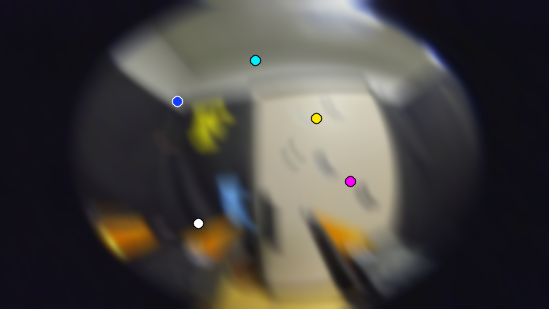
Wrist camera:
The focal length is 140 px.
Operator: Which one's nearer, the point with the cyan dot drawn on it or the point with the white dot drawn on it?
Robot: The point with the white dot drawn on it
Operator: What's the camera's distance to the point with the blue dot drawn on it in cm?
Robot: About 96.5cm
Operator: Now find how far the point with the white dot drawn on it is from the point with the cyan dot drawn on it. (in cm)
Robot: About 175.5cm
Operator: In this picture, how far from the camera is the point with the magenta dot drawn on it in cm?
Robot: About 27.6cm
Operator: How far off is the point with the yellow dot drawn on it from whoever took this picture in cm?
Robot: About 32.4cm
